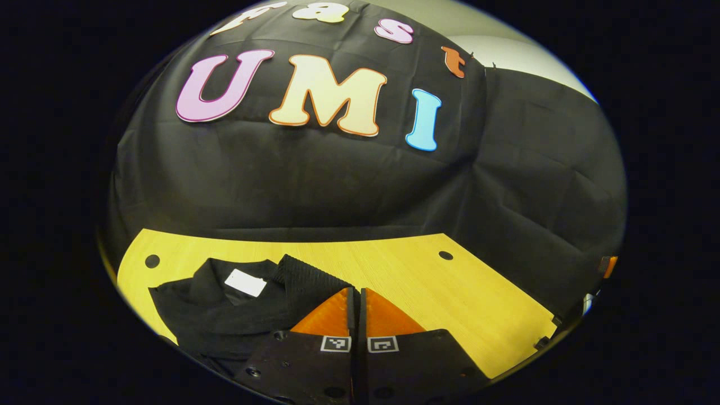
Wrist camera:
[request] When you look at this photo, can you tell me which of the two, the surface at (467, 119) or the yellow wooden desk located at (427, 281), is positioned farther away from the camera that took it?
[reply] the surface at (467, 119)
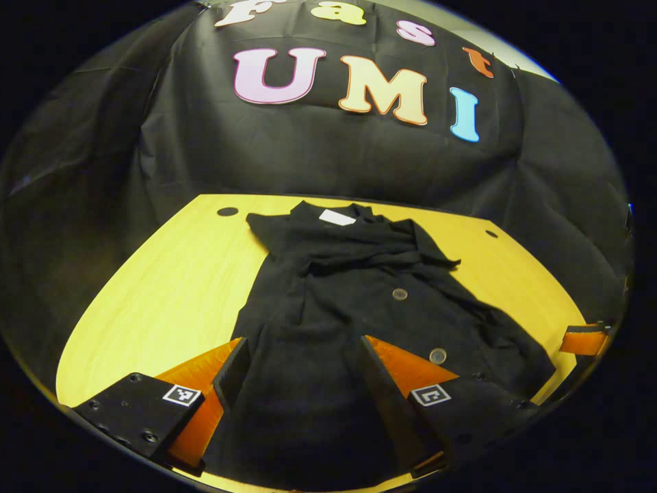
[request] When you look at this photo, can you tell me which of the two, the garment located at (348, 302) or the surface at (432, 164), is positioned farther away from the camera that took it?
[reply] the surface at (432, 164)
